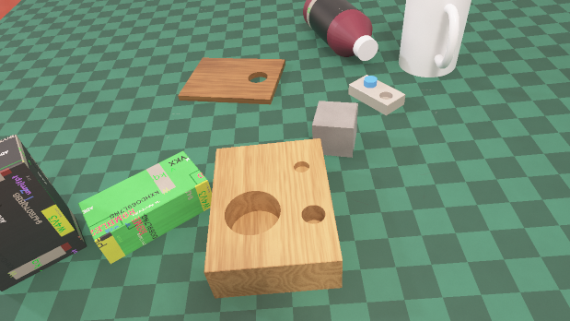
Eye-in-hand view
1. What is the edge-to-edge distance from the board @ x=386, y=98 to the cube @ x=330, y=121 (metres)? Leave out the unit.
0.05
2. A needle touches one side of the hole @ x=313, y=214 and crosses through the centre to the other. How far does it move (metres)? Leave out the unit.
0.02
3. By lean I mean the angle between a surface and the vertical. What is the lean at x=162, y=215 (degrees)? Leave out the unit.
0
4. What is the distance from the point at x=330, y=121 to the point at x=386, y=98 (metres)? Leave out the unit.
0.12
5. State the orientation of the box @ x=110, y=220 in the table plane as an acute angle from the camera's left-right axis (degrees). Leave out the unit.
36
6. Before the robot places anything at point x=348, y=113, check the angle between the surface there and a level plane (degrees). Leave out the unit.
0
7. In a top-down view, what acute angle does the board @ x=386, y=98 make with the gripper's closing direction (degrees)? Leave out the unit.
54
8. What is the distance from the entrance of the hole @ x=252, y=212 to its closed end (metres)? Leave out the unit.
0.03
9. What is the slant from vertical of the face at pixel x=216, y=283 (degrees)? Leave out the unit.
0
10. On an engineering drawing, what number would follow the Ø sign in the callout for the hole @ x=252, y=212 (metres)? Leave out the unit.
0.05
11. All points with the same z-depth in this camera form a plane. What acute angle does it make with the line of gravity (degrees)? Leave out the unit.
43
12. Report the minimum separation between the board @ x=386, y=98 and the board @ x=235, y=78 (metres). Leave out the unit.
0.10
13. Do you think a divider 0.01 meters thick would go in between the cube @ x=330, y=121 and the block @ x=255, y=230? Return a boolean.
True
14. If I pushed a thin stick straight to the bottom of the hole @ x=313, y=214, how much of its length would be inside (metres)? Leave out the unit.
0.02
